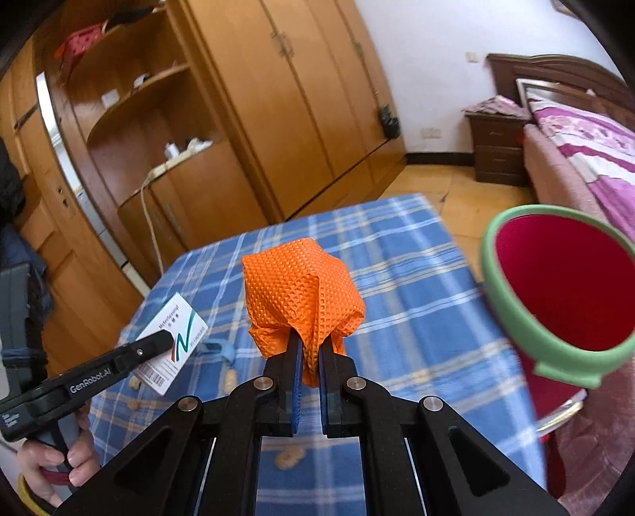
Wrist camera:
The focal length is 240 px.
- What's the depth to the point at (414,110)? I need it in inches. Use a full sentence.
- The point at (414,110) lies at roughly 63.3 inches from the camera.
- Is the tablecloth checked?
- Yes, it is.
- How far back from the lens is the spot at (302,294)? I need it in inches. Use a full sentence.
- Along the camera's viewing axis, the spot at (302,294) is 4.6 inches out.
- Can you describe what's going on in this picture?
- A black gripper holds a bunched-up orange cloth above a blue checked surface in a bedroom with wooden wardrobes.
- Based on this photo, what's the distance between the point at (382,348) and the spot at (302,294)? I need it in inches. Use a full sentence.
- The point at (382,348) and the spot at (302,294) sit about 5.0 inches from each other.
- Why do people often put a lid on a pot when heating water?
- A lid keeps the heat in, so the water boils faster.
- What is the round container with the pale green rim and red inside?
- A bin or bucket
